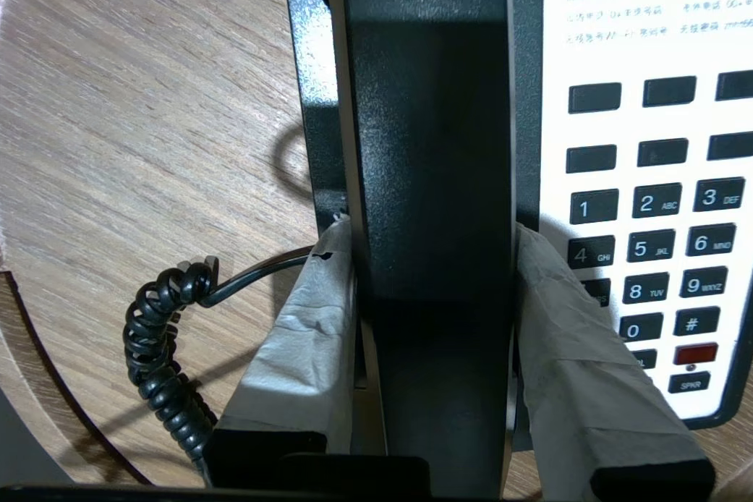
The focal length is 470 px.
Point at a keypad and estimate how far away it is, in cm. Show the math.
Position in the image: (654, 239)
Edges: (628, 248), (673, 243)
Size in pixels = sqrt((673 - 628)^2 + (248 - 243)^2) = 45 px
Physical size ≈ 1.5 cm
Distance = focal length * physical size / size in pixels = 470 * 1.5 / 45 = 15.7 cm
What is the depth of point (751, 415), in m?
0.223
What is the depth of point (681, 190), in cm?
14.9
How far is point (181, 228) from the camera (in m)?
0.192
